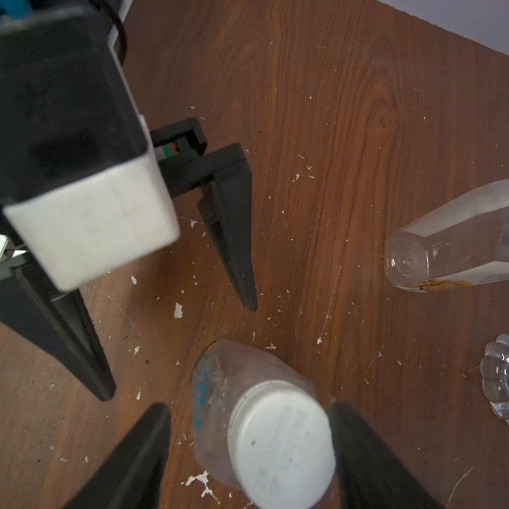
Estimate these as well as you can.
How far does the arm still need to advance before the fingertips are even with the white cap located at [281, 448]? Estimated 0.5 cm.
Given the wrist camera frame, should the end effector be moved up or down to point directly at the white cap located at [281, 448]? The gripper should go down.
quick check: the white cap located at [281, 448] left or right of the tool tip Right, no doubt.
